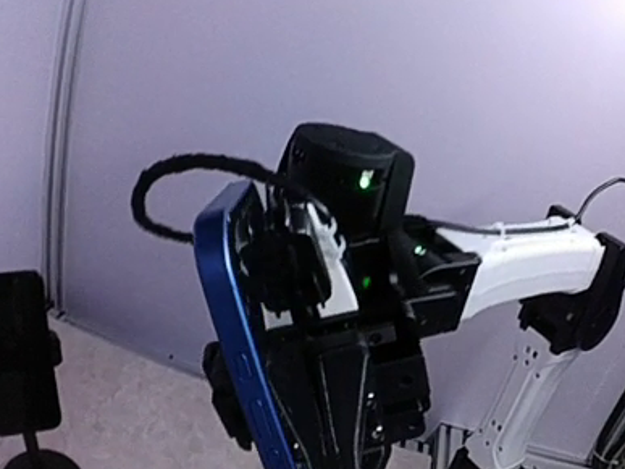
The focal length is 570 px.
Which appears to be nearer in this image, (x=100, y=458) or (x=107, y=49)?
(x=100, y=458)

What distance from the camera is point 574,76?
671 mm

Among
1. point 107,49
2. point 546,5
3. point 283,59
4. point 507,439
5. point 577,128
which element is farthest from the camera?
point 107,49

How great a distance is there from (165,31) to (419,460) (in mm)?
745

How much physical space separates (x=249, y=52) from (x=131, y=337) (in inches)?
21.61

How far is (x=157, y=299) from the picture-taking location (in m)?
0.957

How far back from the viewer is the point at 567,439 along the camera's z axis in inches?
33.61

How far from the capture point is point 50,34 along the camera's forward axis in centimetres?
78.6

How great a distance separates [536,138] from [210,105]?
46.2 centimetres

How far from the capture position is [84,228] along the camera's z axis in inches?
37.30

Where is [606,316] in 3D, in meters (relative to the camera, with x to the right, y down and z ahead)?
(0.289, 0.082, 0.509)

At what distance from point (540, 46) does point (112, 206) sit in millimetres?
700

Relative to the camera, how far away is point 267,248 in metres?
0.221

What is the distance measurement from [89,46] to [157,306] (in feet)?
1.463

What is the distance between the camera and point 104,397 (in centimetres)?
79.6

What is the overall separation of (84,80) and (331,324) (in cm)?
77.2

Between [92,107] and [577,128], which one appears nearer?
[577,128]

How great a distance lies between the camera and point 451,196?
77.0 cm

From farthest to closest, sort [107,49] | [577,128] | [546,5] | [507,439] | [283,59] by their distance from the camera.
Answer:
1. [107,49]
2. [283,59]
3. [577,128]
4. [546,5]
5. [507,439]

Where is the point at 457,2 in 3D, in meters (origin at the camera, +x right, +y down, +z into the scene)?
(0.181, -0.301, 0.679)

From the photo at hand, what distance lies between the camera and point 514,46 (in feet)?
2.228

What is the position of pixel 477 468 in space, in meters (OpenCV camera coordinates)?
(0.191, 0.280, 0.623)
